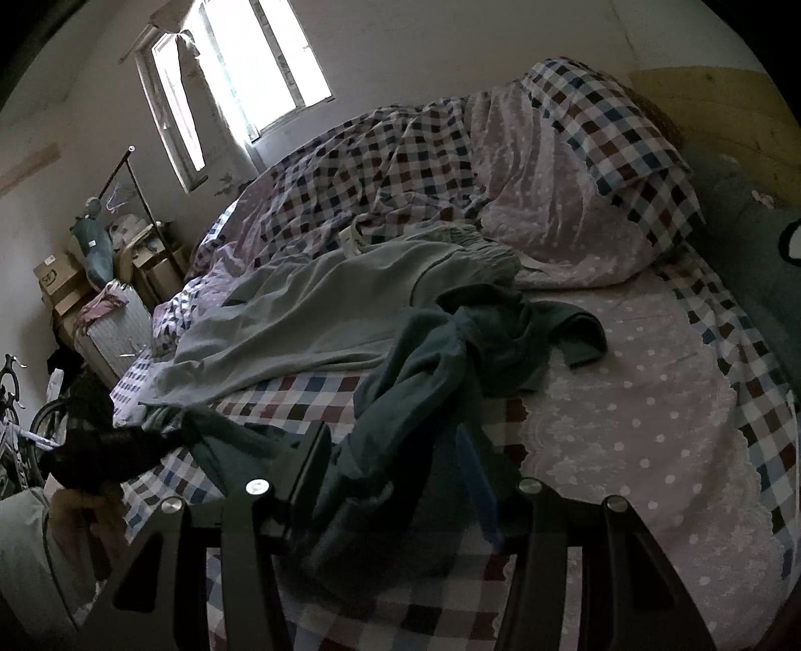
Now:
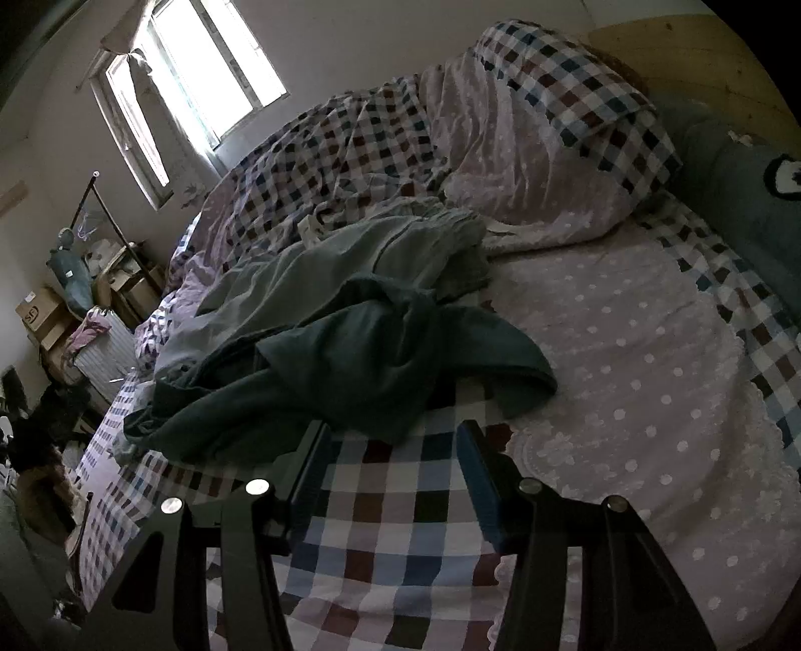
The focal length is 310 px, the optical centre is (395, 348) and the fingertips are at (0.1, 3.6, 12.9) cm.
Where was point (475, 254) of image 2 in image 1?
[508, 286]
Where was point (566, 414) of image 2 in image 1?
[574, 441]
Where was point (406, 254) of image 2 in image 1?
[446, 279]
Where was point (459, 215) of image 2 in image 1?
[498, 250]
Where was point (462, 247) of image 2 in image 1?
[497, 279]
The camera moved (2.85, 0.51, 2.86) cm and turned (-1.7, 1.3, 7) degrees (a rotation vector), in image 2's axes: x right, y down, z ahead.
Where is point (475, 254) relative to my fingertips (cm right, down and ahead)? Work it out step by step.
In image 1: (508, 286)
Lens distortion: too large to triangulate
Estimated depth: about 32.6 cm
Right of the camera: about 8.9 cm
Down from the camera: about -10.5 cm
Offset = (right, down, depth) - fingertips = (8.9, -10.5, 32.6) - (0.1, 3.6, 12.9) = (8.8, -14.1, 19.7) cm
Is that point where the fingertips would close? no
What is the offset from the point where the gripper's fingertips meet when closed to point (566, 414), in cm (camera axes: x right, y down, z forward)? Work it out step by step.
In image 1: (574, 441)
Lens distortion: too large to triangulate
Estimated depth: about 19.5 cm
Right of the camera: about 12.3 cm
Down from the camera: about 4.7 cm
Offset = (right, down, depth) - fingertips = (12.3, 4.7, 19.5) - (0.1, 3.6, 12.9) = (12.2, 1.1, 6.6) cm
Is that point where the fingertips would close? no
